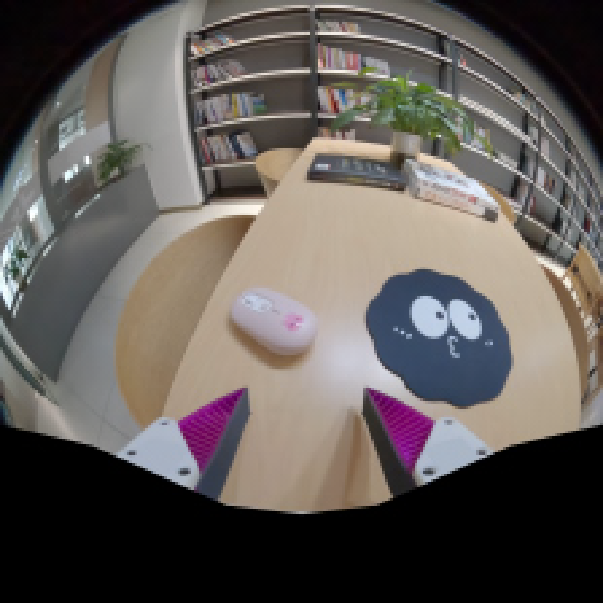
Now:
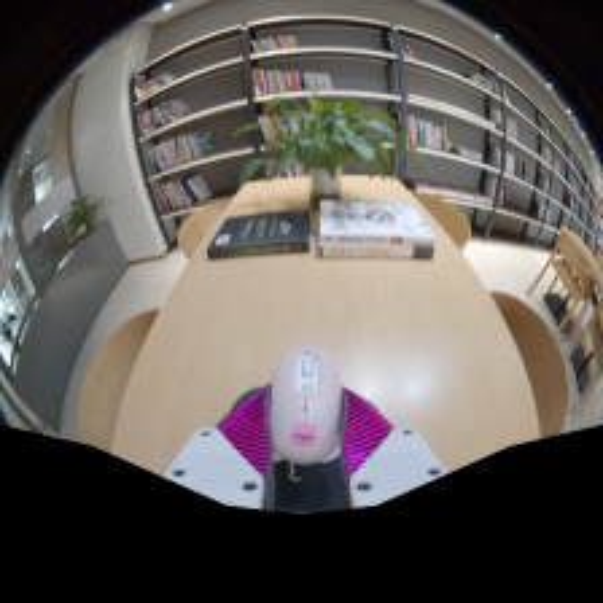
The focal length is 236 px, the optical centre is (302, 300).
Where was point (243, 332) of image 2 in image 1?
[369, 234]
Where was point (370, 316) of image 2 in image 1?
[467, 245]
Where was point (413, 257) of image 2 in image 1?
[483, 217]
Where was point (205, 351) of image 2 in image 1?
[333, 243]
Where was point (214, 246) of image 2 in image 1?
[314, 169]
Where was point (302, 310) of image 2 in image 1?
[417, 229]
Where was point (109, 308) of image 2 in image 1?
[133, 252]
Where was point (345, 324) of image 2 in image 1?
[453, 245]
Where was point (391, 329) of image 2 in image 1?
[484, 257]
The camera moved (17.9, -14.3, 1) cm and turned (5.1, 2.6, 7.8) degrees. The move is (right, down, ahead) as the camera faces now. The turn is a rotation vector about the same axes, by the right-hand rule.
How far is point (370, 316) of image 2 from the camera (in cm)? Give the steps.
Match in image 1: (467, 245)
Lens distortion: too large to triangulate
Depth ≈ 38.3 cm
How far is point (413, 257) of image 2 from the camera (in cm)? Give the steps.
Match in image 1: (483, 217)
Lens distortion: too large to triangulate
Depth ≈ 48.3 cm
